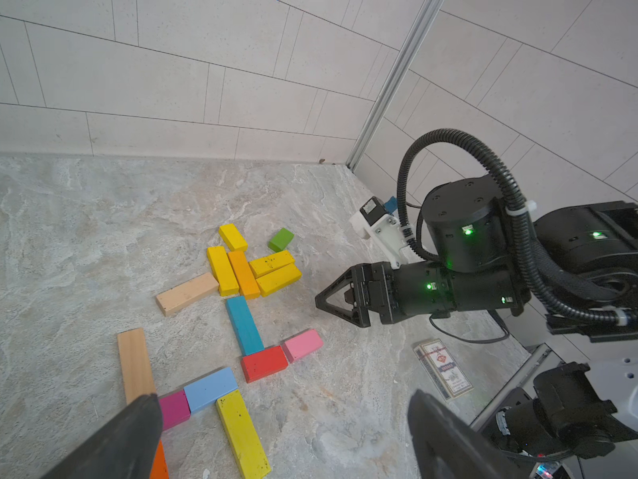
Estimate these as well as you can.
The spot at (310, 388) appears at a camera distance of 14.6 inches.
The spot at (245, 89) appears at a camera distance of 24.5 inches.
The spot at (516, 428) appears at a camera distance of 16.8 inches.
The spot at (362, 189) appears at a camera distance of 34.8 inches.
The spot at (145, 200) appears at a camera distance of 18.4 inches.
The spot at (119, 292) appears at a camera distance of 13.2 inches.
